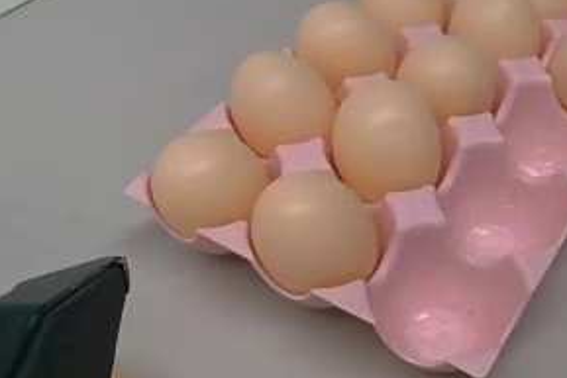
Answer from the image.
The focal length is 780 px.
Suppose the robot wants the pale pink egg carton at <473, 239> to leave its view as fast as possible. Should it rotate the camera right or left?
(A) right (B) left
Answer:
B
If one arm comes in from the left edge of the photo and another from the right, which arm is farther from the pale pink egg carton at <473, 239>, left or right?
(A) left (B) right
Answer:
A
